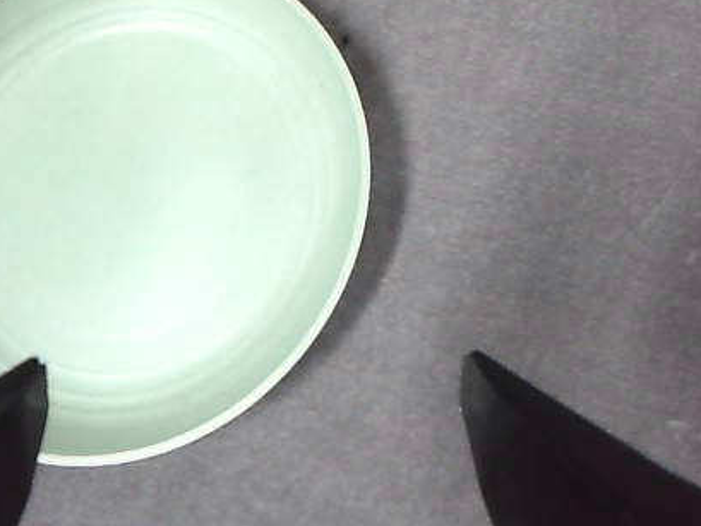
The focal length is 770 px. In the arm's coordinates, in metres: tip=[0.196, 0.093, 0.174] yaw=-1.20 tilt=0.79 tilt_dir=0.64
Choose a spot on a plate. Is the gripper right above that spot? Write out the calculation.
Plate: pixel (122, 199)
Spot straight below the gripper: (372, 448)
Gap right in the picture ~ -0.093 m
Gap up in the picture ~ 0.094 m
Picture right, in the arm's axes = (cos(yaw), sin(yaw)) = (cos(-1.20), sin(-1.20)) = (0.362, -0.932)
Picture up, in the arm's axes = (-sin(yaw), cos(yaw)) = (0.932, 0.362)
Move = gap right * picture right + gap up * picture up = -0.093 * (0.362, -0.932) + 0.094 * (0.932, 0.362) = (0.054, 0.121) m
New position = tip + move = (0.196, 0.093) + (0.054, 0.121) = (0.250, 0.214) m
Distance to move = sqrt(0.054**2 + 0.121**2) = 0.133 m
Lined up (within 0.02 m)? 0.133 >= 0.02, so no
